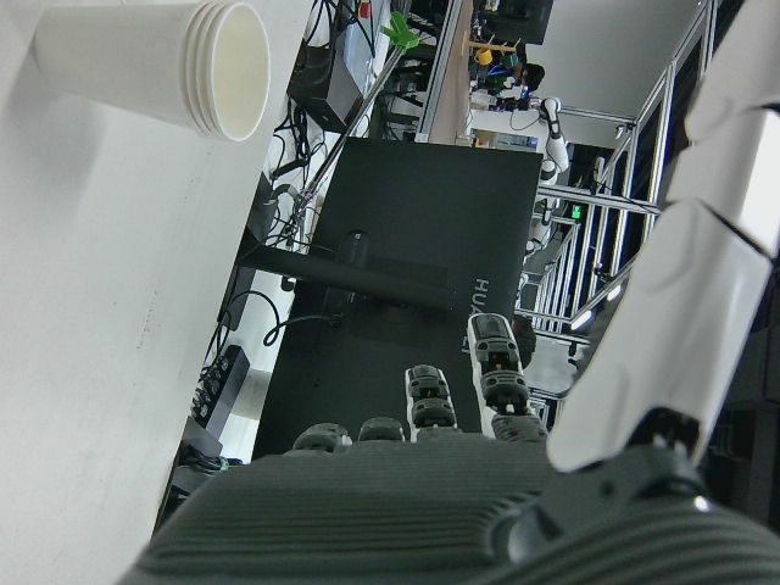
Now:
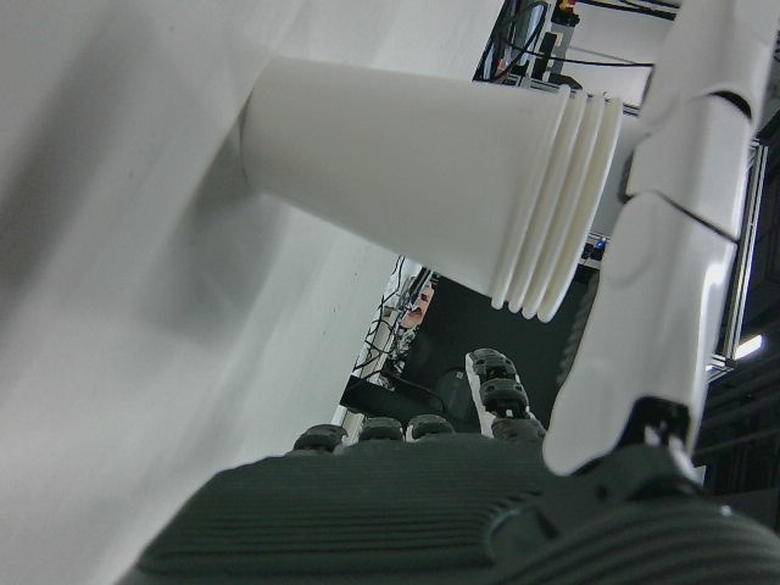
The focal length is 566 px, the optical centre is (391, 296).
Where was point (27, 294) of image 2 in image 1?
out of view
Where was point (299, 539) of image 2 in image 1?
on the gripper
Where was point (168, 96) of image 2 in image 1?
out of view
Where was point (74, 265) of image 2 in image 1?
out of view
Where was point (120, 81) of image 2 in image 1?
out of view
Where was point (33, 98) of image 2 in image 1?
out of view
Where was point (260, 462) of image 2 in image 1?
on the gripper
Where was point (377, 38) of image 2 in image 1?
out of view
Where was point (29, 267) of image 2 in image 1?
out of view
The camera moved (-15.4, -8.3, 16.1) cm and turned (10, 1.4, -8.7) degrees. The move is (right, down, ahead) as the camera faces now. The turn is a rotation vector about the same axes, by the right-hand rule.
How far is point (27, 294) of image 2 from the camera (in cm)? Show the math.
Same point in image 1: out of view, so can't triangulate
Depth by eye ≈ 11.7 cm
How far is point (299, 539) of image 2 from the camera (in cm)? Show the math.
Same point in image 1: it moves with the camera, so can't triangulate
Depth by eye ≈ 7.6 cm
